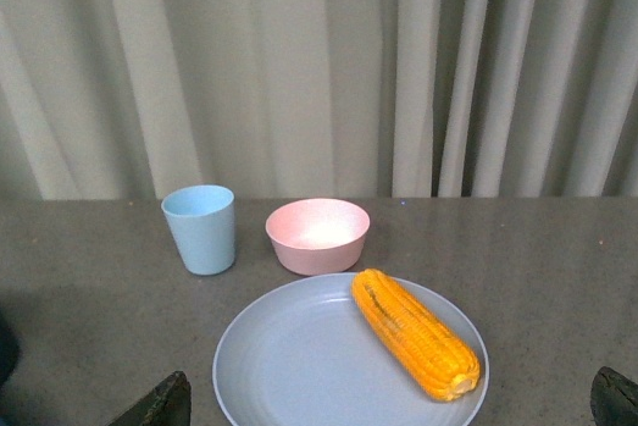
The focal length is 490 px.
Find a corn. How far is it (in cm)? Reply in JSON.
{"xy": [416, 332], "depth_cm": 39.9}
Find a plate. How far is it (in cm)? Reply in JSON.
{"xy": [289, 392], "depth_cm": 40.0}
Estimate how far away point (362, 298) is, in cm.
45.7
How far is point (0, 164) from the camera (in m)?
0.73
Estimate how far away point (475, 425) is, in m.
0.38
